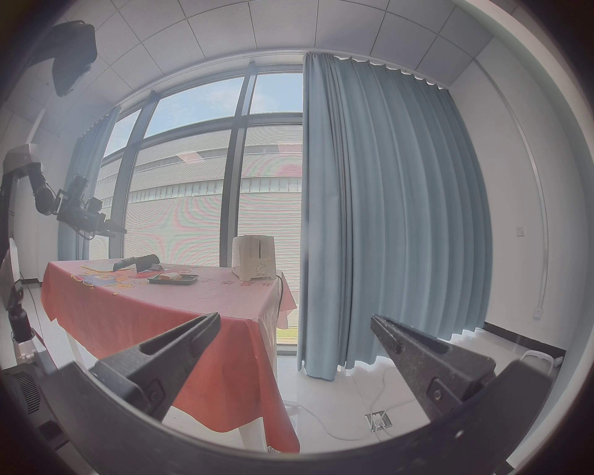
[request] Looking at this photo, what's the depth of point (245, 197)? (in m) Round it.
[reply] Approximately 1.19 meters.
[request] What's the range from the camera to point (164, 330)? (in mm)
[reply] Somewhere near 233 millimeters.
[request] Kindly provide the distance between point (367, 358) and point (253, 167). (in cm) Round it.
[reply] My estimate is 169 centimeters.
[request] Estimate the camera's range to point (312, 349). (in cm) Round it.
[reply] Maybe 89 centimeters.
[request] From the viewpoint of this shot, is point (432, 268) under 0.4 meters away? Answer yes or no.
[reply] No
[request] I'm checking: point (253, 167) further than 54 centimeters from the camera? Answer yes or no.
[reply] Yes
